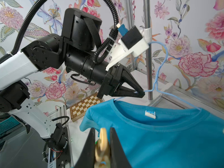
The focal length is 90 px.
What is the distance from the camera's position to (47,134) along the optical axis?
40.4 cm

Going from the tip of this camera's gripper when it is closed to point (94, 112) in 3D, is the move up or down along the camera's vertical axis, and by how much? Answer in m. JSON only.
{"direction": "down", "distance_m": 0.036}

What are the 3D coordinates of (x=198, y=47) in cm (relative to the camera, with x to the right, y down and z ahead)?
(41.1, -16.3, 49.3)

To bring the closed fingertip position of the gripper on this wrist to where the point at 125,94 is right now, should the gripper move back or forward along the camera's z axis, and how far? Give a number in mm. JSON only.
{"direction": "forward", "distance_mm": 138}

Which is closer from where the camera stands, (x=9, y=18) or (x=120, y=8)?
(x=9, y=18)

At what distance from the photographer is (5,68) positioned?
0.197 metres

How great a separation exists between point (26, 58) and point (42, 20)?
470 mm

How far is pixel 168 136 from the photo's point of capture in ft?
0.870

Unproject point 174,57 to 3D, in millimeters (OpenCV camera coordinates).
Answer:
(374, -150, 612)

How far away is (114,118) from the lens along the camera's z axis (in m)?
0.277

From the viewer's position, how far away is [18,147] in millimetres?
572

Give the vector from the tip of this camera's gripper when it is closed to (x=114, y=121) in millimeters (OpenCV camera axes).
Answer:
(15, 53, 183)

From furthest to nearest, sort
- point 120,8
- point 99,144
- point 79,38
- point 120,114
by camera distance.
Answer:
point 120,8, point 120,114, point 79,38, point 99,144

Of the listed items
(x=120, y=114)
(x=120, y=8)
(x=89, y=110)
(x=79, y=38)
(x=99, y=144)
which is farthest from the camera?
(x=120, y=8)

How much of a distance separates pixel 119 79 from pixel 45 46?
16.6 centimetres

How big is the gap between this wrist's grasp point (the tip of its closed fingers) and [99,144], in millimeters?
22

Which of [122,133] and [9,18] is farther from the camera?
[9,18]

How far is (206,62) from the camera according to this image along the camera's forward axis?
496 mm

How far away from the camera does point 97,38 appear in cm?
17.3

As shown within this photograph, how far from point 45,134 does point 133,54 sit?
485mm

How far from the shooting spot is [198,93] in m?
0.592

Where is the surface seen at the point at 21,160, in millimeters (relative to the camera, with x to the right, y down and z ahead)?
(-526, 418, 505)

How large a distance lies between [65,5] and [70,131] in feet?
2.357

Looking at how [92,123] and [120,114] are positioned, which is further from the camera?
[92,123]

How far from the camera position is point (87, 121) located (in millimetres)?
314

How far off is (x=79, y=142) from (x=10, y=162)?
442mm

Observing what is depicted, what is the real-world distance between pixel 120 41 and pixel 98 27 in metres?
0.053
